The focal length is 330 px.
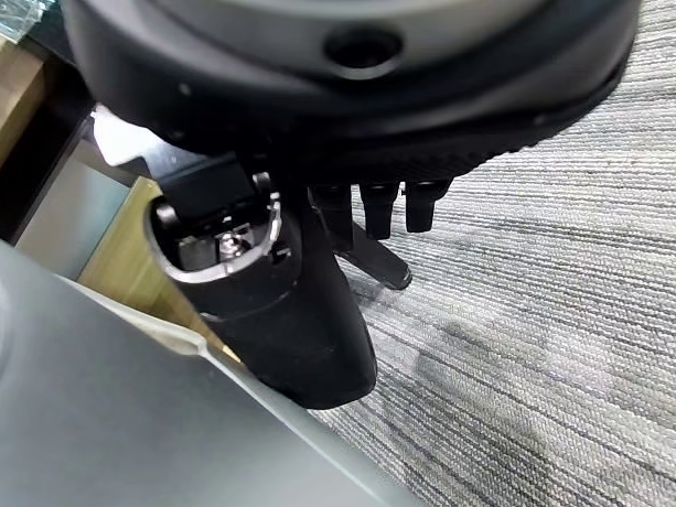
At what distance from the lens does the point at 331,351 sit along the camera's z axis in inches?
4.64

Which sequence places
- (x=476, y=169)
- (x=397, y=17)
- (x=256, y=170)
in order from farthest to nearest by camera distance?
(x=476, y=169) → (x=256, y=170) → (x=397, y=17)

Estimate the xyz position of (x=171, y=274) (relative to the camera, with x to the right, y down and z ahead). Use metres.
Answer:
(-0.037, 0.005, 0.074)

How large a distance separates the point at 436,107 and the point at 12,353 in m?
0.140

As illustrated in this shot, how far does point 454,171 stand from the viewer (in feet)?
0.229

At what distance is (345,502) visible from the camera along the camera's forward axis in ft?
0.333

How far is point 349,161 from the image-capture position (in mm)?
63

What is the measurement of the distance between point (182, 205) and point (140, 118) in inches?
0.73

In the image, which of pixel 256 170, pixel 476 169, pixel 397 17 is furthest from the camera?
pixel 476 169

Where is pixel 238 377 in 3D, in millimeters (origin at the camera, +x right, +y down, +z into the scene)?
(-38, 47, 125)

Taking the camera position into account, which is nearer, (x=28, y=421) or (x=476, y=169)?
(x=28, y=421)

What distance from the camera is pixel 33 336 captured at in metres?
0.113

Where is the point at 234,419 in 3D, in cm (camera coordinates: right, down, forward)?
(-3.6, 5.8, 11.4)

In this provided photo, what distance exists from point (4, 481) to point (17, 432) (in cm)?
1.2

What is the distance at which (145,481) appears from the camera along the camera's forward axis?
88 millimetres

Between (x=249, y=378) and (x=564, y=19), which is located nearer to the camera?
(x=564, y=19)

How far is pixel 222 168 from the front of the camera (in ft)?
0.214

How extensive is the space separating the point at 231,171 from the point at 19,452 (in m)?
0.083

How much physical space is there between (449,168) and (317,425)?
10.3cm

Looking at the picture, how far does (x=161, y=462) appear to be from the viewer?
3.73 inches

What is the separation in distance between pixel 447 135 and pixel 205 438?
0.113m

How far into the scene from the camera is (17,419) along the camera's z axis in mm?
80

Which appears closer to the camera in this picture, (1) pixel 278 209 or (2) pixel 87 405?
(1) pixel 278 209
